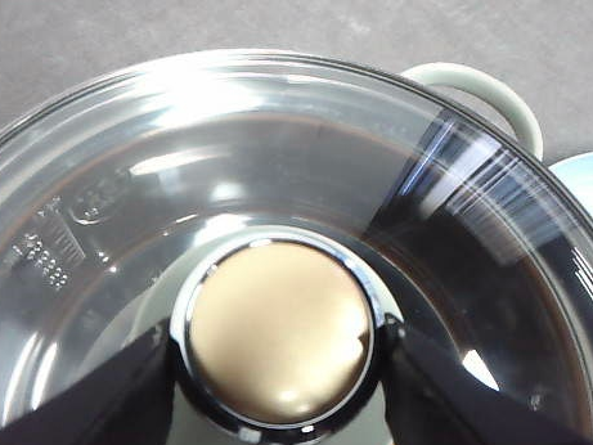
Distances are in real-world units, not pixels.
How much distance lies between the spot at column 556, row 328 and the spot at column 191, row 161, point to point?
roughly 146 mm

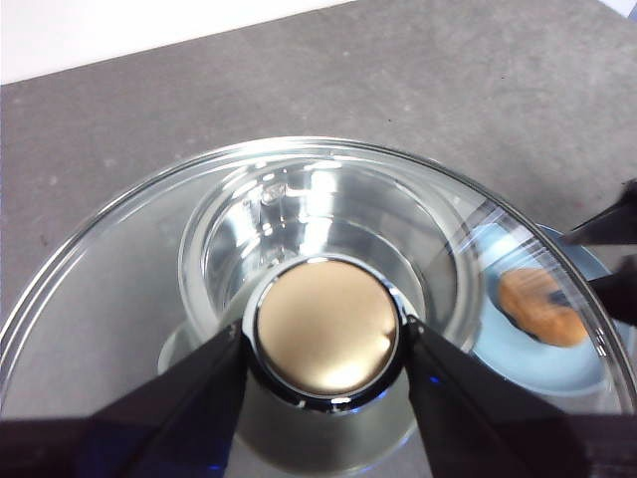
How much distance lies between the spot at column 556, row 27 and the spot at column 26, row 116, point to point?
roughly 889 mm

